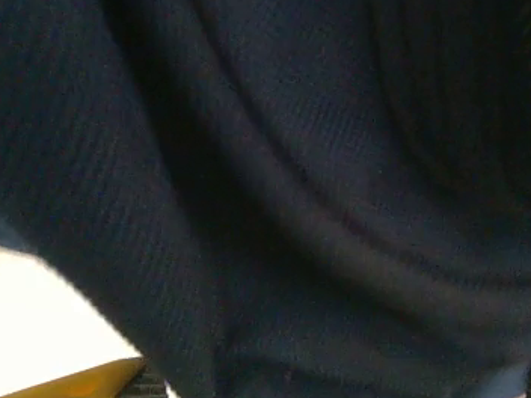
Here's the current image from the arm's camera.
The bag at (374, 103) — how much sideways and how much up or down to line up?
right by 0.3 cm, up by 4.8 cm

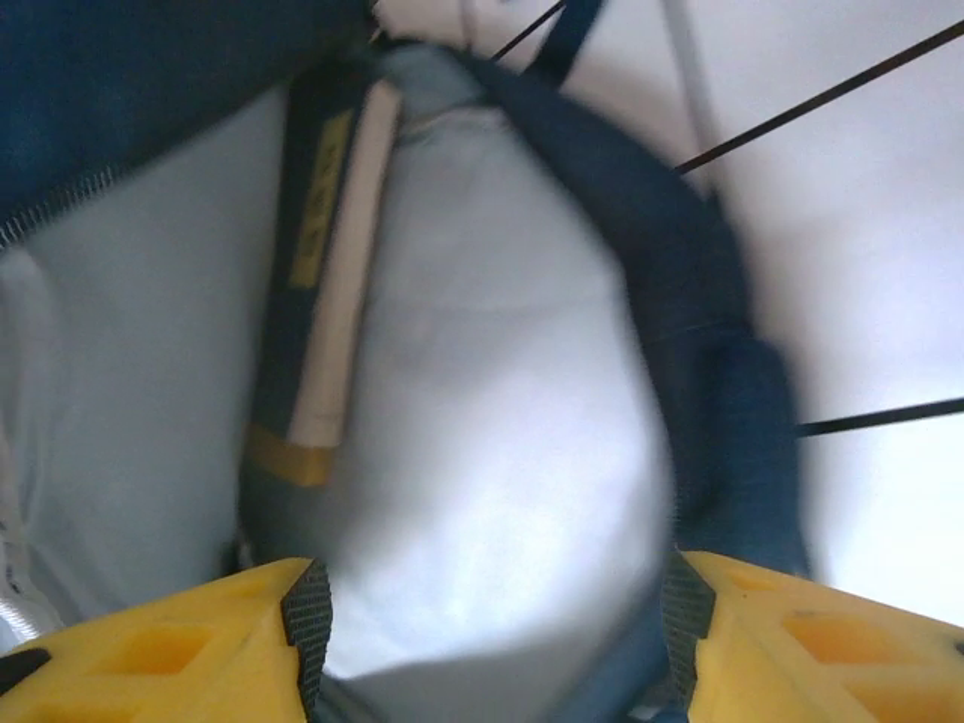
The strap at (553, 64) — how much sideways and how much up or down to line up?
right by 2.9 cm, up by 7.6 cm

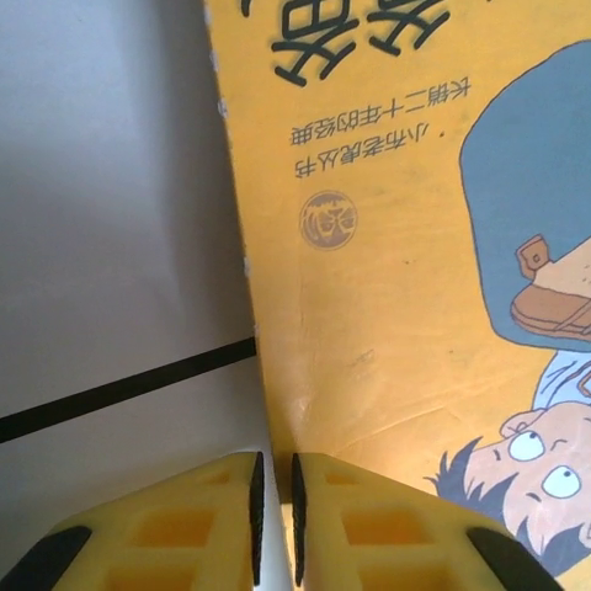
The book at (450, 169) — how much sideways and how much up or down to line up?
right by 3.3 cm, up by 5.3 cm

